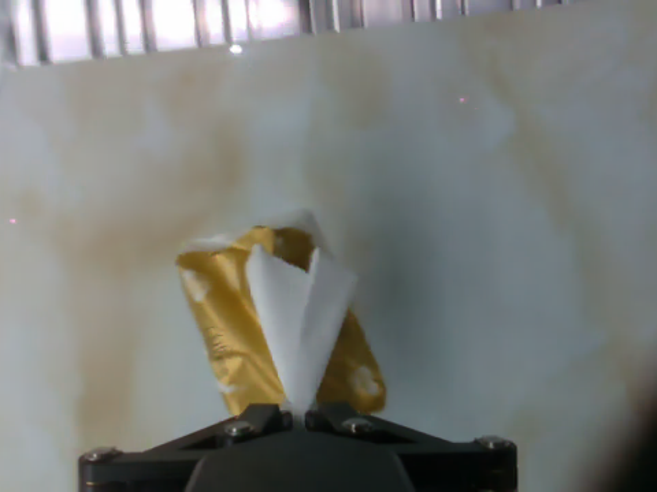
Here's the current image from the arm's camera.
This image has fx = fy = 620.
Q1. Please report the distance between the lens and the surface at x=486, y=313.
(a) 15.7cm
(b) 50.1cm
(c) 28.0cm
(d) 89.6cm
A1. (b) 50.1cm

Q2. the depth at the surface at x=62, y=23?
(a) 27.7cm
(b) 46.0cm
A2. (b) 46.0cm

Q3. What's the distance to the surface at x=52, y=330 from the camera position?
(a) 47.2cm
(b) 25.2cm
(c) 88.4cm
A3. (a) 47.2cm

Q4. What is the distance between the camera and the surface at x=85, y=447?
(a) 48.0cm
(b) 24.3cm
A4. (a) 48.0cm

